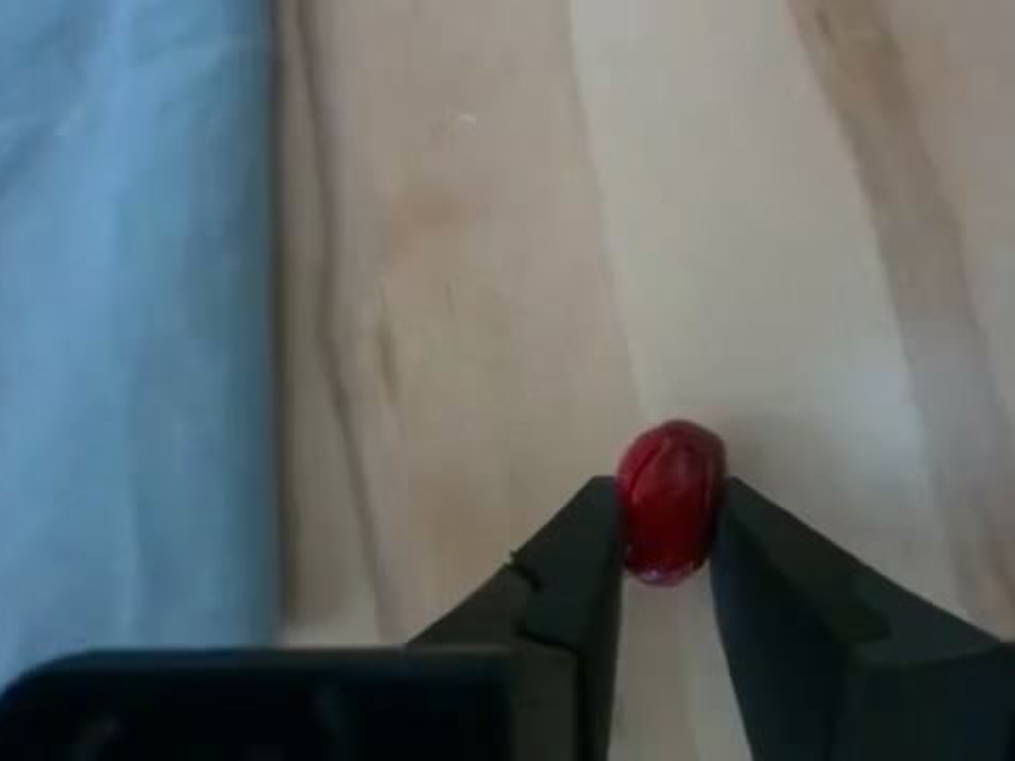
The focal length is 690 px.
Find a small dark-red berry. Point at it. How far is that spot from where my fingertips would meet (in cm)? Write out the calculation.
Where the fingertips would meet: at (664, 509), depth ~ 11.0 cm
Small dark-red berry: at (671, 502), depth ~ 10.1 cm
Forward = object depth - fingertip depth = 10.1 - 11.0 = -0.9 cm
Right of the fingertips ~ 0.0 cm
Down from the fingertips ~ -0.3 cm
Total distance = sqrt(forward**2 + right**2 + down**2) = sqrt((-0.9)**2 + 0.0**2 + (-0.3)**2) = 0.9 cm
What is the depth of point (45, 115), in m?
0.145
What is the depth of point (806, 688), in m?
0.063
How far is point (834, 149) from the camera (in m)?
0.121
